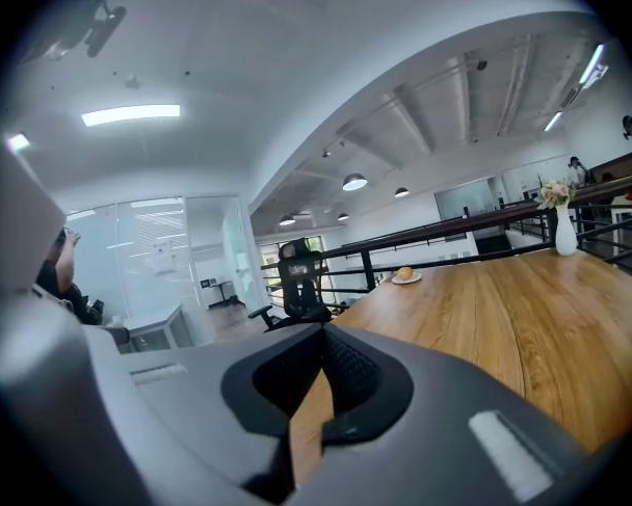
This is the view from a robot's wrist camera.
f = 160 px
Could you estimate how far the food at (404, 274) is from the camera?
Maybe 71.2 cm.
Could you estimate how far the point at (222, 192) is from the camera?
Maybe 245.2 cm.
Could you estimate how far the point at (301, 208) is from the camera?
Maybe 628.4 cm.
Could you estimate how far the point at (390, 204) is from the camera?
Maybe 589.6 cm.
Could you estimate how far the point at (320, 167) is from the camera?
Maybe 432.5 cm.
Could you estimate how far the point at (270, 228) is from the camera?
Maybe 582.6 cm.
